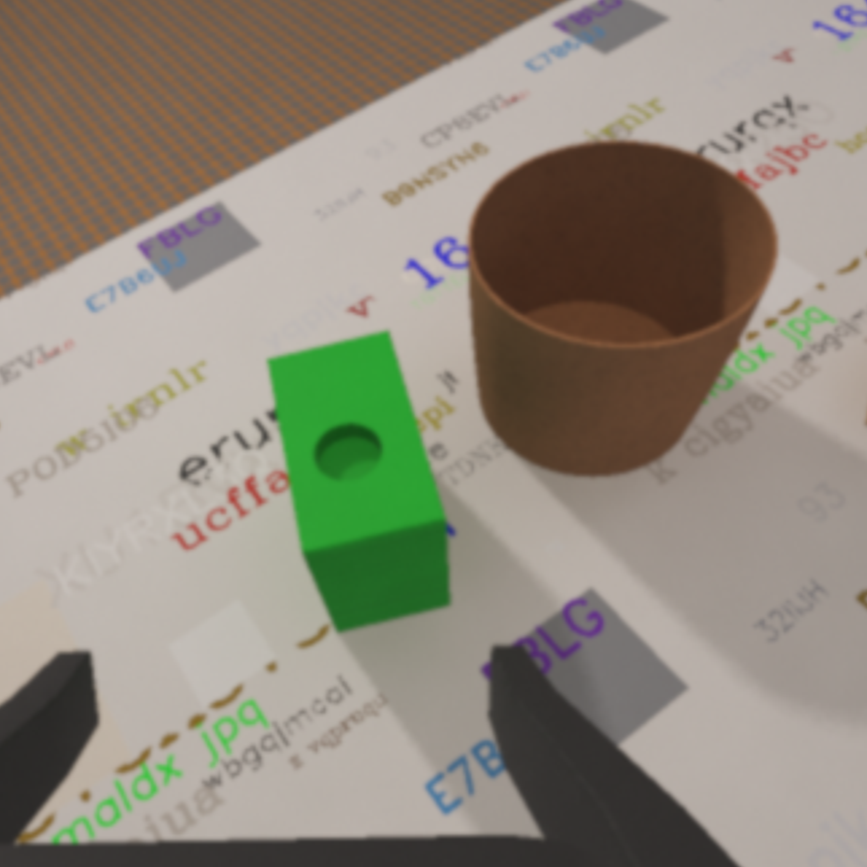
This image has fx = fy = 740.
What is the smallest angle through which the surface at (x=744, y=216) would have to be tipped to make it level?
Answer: Around 89°
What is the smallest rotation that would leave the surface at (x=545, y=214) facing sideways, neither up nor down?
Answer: Around 3°
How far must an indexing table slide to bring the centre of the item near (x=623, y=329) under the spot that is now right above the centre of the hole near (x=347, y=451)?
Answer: Around 97mm
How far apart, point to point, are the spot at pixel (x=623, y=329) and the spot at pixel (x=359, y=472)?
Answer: Around 130mm
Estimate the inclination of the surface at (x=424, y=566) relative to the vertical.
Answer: Around 0°
